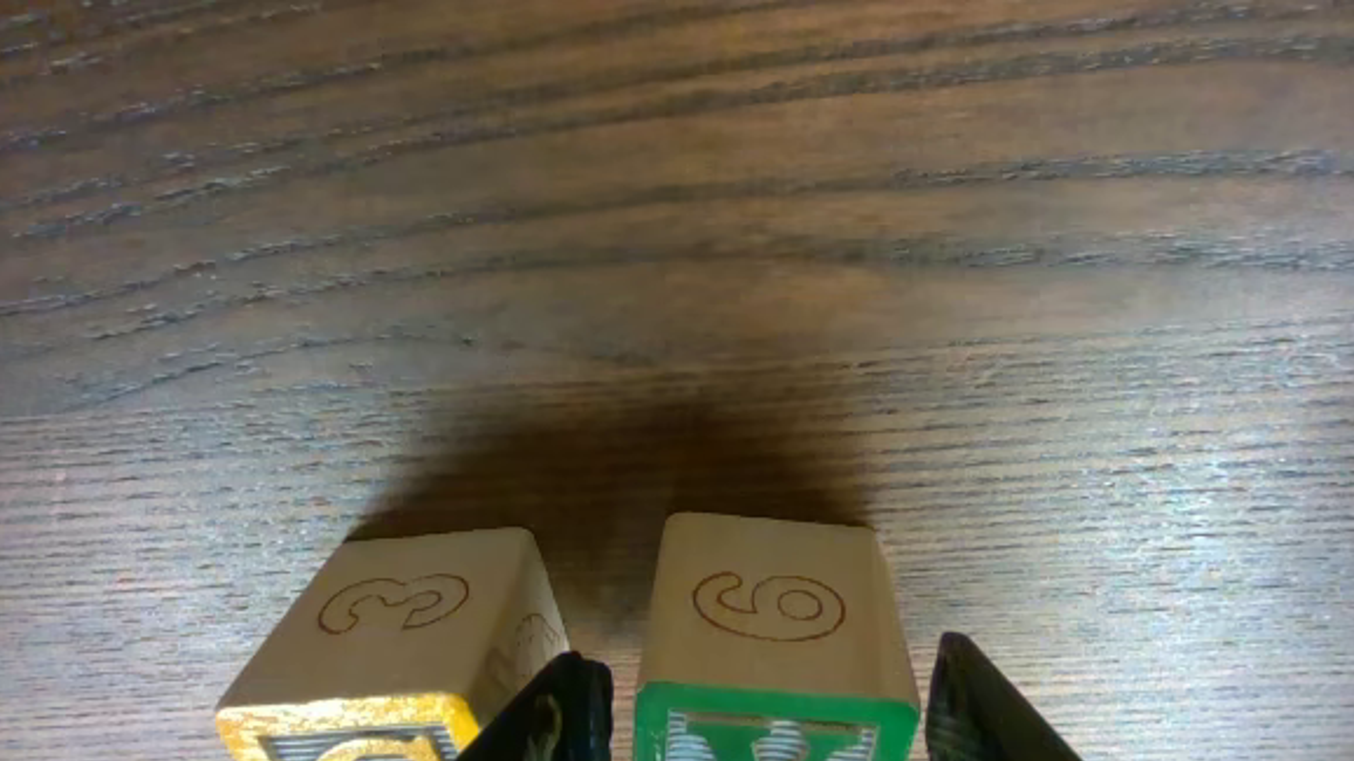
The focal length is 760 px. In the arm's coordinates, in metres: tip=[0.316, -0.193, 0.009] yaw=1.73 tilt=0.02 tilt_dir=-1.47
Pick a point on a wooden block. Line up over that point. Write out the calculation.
Wooden block: pixel (774, 687)
Where the gripper would land: (734, 693)
Gap right in the image ≈ 0.005 m
Gap up in the image ≈ 0.012 m
Image right, in the arm's axes = (cos(yaw), sin(yaw)) = (cos(1.73), sin(1.73)) = (-0.159, 0.987)
Image up, in the arm's axes = (-sin(yaw), cos(yaw)) = (-0.987, -0.159)
Move = gap right × image right + gap up × image up = 0.005 × (-0.159, 0.987) + 0.012 × (-0.987, -0.159) = (-0.013, 0.003) m
Target = tip + move = (0.316, -0.193) + (-0.013, 0.003) = (0.303, -0.190) m
Length of the move = √((-0.013)² + 0.003²) = 0.013 m
Lined up before the move (within 0.02 m)? 0.013 < 0.02, so yes
